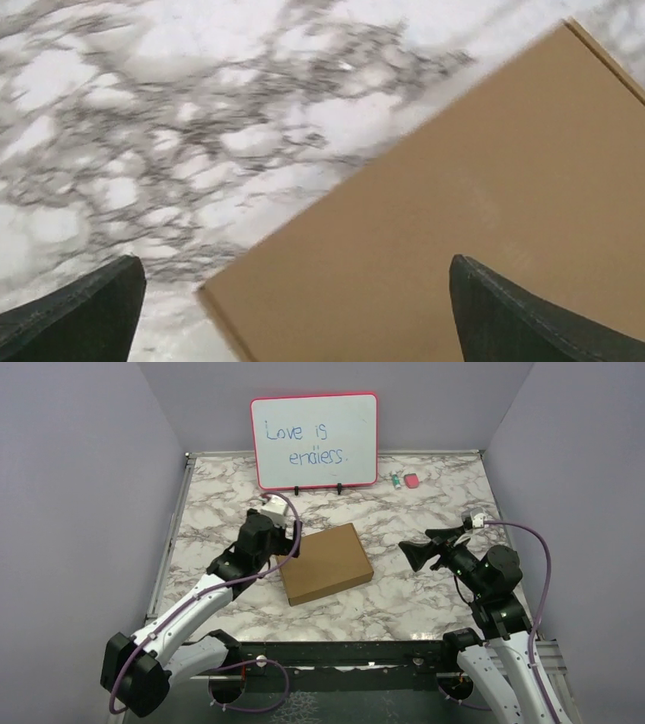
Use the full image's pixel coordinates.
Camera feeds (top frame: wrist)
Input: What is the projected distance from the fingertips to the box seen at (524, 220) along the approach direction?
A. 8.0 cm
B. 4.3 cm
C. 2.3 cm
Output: A
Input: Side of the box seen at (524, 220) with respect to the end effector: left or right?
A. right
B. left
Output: A
